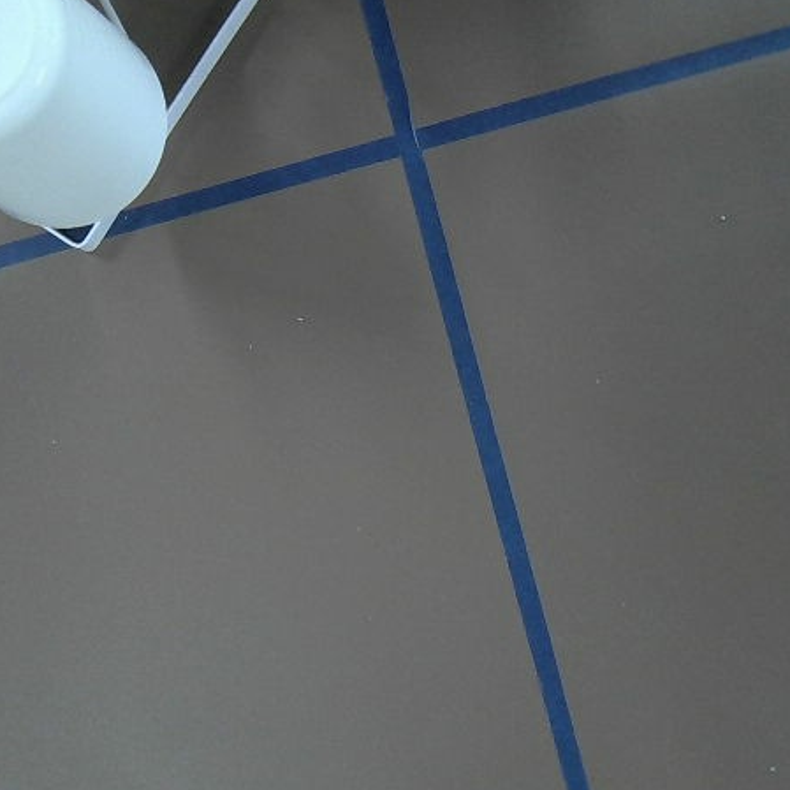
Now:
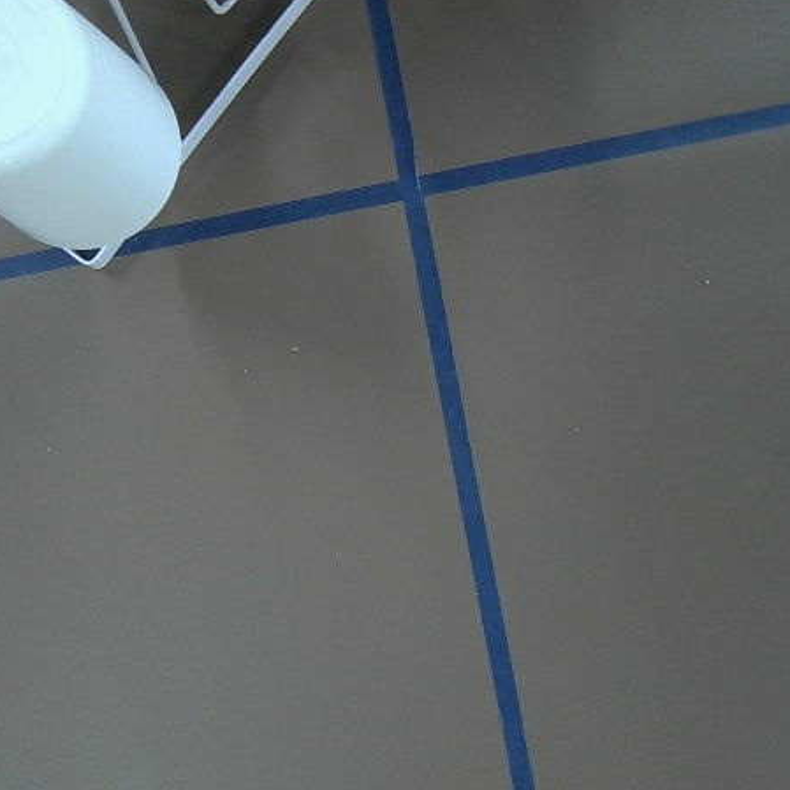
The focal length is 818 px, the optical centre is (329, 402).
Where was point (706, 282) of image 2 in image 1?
[722, 218]
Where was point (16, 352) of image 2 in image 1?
[12, 345]
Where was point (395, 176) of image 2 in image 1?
[390, 132]
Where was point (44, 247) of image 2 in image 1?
[31, 230]
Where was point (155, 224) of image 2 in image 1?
[144, 200]
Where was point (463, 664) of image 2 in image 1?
[497, 631]
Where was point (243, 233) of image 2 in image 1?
[237, 202]
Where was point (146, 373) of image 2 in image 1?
[148, 356]
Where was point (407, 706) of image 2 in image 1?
[442, 678]
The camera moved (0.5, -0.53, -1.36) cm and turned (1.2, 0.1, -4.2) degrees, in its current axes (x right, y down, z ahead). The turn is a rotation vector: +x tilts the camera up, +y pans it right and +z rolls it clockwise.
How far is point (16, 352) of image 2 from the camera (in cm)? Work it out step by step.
Same point in image 1: (12, 345)
Lens distortion: small
With the camera's turn undone = (12, 345) rotated by (-1.2, -0.1, 4.2) degrees = (15, 339)
Parallax in y = 339 - 352 = -13 px
Pixels from centre = 339 - 402 = -63 px
Depth = (focal length × move down - pixels from centre × move ahead) / parallax = (818 × (-0.53) - (-63) × (-1.36)) / (-13) = (-433.54 - 85.68) / (-13) = -519.22 / (-13) = 39.9 cm
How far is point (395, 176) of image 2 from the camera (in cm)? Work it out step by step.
Same point in image 1: (390, 132)
Lens distortion: small
With the camera's turn undone = (390, 132) rotated by (-1.2, -0.1, 4.2) degrees = (407, 156)
Parallax in y = 156 - 176 = -20 px
Pixels from centre = 156 - 402 = -246 px
Depth = (focal length × move down - pixels from centre × move ahead) / parallax = (818 × (-0.53) - (-246) × (-1.36)) / (-20) = (-433.54 - 334.56) / (-20) = -768.1 / (-20) = 38.4 cm
